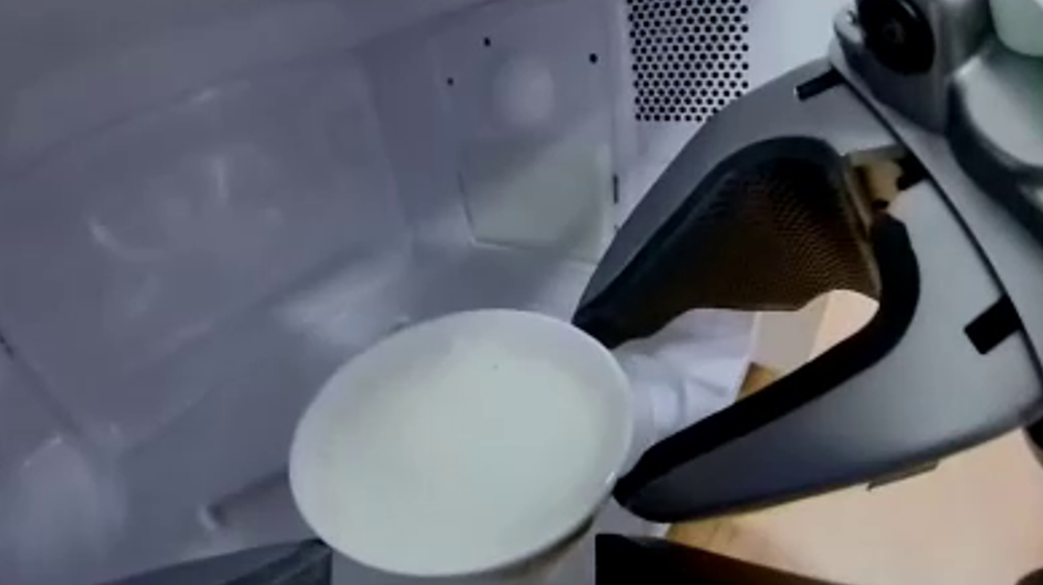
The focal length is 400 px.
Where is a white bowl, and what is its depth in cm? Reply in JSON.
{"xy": [475, 438], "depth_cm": 10.6}
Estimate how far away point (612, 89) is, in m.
0.157
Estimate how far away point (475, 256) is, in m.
0.285
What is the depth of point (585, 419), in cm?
10.6
